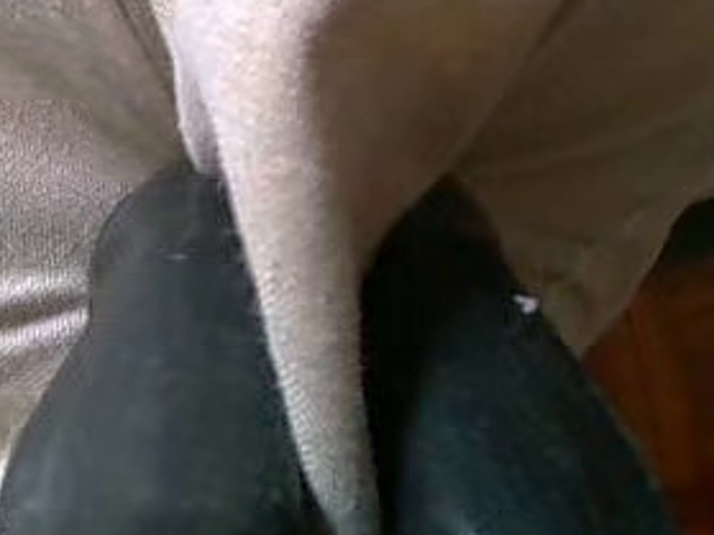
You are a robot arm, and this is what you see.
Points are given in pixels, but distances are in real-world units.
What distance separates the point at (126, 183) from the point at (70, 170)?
~0.005 m

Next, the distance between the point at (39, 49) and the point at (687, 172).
~0.067 m

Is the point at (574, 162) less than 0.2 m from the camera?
yes

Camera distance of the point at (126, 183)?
~0.096 m

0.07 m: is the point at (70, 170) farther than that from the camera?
yes

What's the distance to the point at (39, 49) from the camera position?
~0.089 m

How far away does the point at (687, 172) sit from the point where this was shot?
~0.109 m

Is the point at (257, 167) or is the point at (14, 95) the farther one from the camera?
the point at (14, 95)

